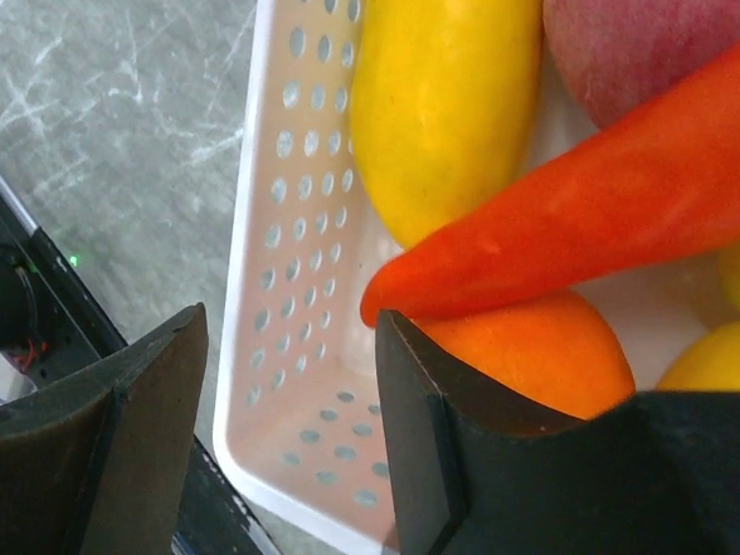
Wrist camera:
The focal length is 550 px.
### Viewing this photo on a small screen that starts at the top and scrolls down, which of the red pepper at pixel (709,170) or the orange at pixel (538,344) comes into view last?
The orange.

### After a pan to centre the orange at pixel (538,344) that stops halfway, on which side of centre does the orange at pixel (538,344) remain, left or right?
Right.

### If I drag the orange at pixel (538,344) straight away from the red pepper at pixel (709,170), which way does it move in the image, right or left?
Left.

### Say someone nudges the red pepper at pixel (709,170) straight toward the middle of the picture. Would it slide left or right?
Left.

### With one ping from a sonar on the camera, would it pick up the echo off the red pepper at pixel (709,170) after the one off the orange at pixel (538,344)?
No.

